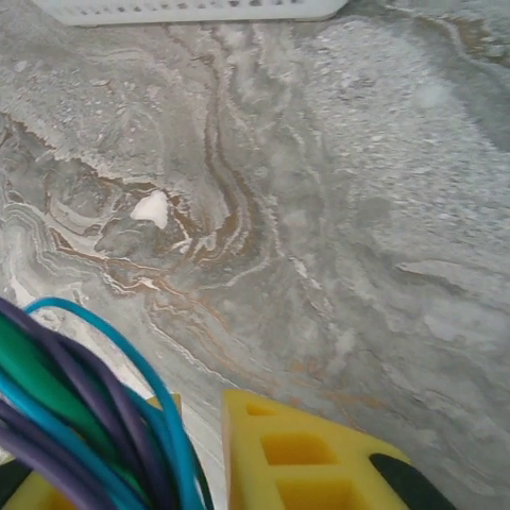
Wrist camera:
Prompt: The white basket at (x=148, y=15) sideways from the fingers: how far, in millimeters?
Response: It comes to 28 millimeters to the left.

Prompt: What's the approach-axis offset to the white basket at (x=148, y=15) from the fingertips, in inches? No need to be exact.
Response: I'd say 8 inches.

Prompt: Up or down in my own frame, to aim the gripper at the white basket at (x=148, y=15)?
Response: Shift up.

